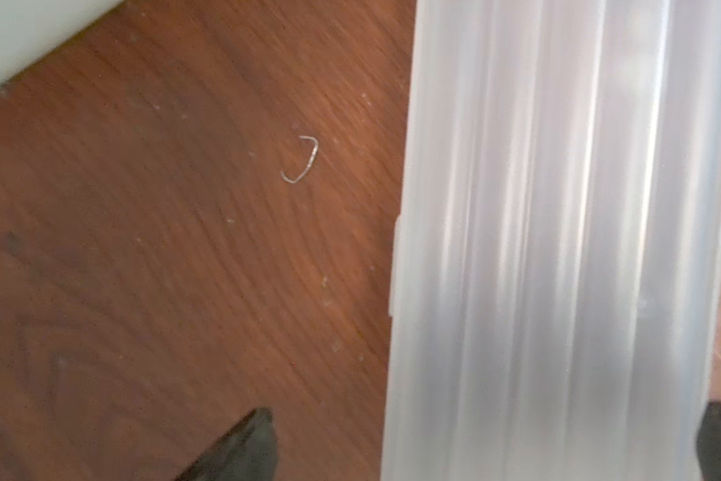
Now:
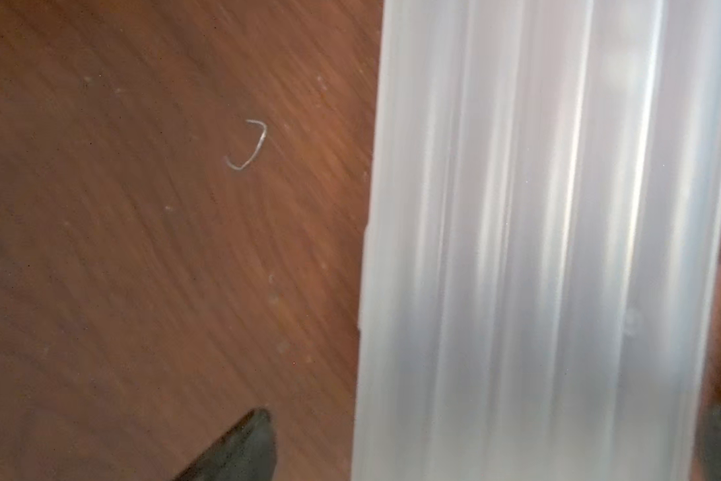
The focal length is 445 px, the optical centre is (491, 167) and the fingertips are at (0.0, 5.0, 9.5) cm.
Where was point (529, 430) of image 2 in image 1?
[549, 419]
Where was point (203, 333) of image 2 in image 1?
[263, 336]
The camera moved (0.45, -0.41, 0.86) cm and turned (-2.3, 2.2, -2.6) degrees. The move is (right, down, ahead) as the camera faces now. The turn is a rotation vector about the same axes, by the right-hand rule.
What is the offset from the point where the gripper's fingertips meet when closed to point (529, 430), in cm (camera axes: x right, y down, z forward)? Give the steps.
Match in image 1: (549, 419)
Lens distortion: small
Without the rotation = (549, 419) rotated by (2.3, -2.2, 2.6) degrees = (520, 397)
Parallax in y = 397 − 430 = -33 px
Pixels from centre = 397 − 167 = 230 px
Depth = (focal length × move down − pixels from centre × move ahead) ÷ parallax = (445 × (-0.41) − 230 × 0.86) ÷ (-33) = (-182.45 − 197.8) ÷ (-33) = -380.25 ÷ (-33) = 11.5 cm
Right of the camera ≈ 1.0 cm
Down from the camera ≈ 6.3 cm
From the fingertips = (right, down, depth) − fingertips = (1.0, 6.3, 11.5) − (0.0, 5.0, 9.5) = (1.0, 1.3, 2.0) cm
Between the fingers? no
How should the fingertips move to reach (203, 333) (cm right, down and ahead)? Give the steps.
Match in image 1: (263, 336)
Lens distortion: small
Without the rotation = (263, 336) rotated by (2.3, -2.2, 2.6) degrees = (237, 308)
Parallax in x = 237 − 203 = 34 px
Pixels from centre = 237 − 491 = -254 px
Depth = (focal length × move right − pixels from centre × move ahead) ÷ parallax = (445 × 0.45 − (-254) × 0.86) ÷ 34 = (200.25 − (-218.44)) ÷ 34 = 418.69 ÷ 34 = 12.3 cm
Right of the camera ≈ -7.9 cm
Down from the camera ≈ 4.3 cm
From the fingertips = (right, down, depth) − fingertips = (-7.9, 4.3, 12.3) − (0.0, 5.0, 9.5) = (-7.9, -0.7, 2.8) cm
Between the fingers? no
